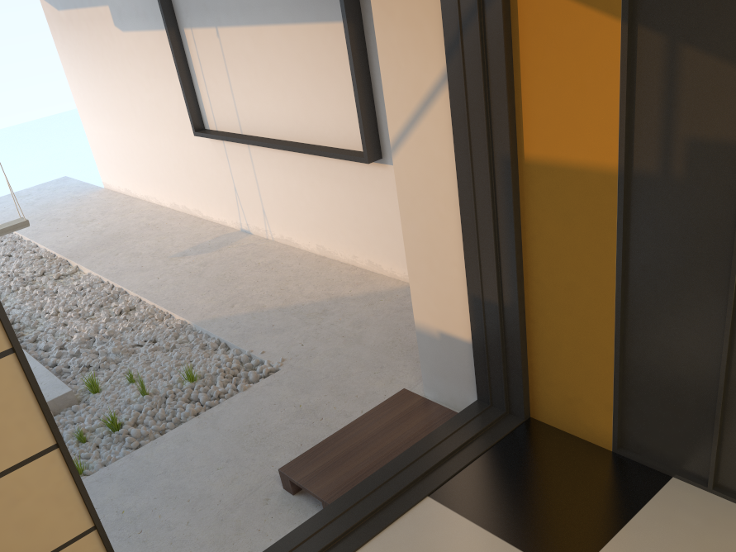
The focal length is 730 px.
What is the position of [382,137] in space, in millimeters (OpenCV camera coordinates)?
(79, -757, 4146)

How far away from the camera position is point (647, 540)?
2158 mm

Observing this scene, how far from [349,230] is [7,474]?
326 cm

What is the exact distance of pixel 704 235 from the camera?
2.04 m

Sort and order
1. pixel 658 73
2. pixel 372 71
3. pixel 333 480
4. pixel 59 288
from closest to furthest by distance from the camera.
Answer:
pixel 658 73, pixel 333 480, pixel 372 71, pixel 59 288

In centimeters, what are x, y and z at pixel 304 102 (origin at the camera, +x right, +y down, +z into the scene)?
(-38, -103, 453)

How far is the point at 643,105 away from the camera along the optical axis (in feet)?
6.71

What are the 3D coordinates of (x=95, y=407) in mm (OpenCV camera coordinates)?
(-1398, 674, 3704)

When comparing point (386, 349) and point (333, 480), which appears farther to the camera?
point (386, 349)

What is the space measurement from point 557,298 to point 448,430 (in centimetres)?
70

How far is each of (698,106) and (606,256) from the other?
0.53 metres

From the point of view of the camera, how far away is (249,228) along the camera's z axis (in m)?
5.71

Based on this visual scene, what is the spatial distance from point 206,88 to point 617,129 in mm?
3809

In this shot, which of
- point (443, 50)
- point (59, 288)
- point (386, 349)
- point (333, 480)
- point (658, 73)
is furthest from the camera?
point (59, 288)

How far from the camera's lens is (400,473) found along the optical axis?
8.55ft

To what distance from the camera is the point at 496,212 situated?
252 cm

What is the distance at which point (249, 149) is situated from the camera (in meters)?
5.25

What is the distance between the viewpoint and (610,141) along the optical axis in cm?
214

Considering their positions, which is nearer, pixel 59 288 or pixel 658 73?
pixel 658 73

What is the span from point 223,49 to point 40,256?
248 cm

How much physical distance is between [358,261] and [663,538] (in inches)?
115

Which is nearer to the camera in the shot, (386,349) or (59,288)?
(386,349)

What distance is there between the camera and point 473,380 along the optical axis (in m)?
3.01
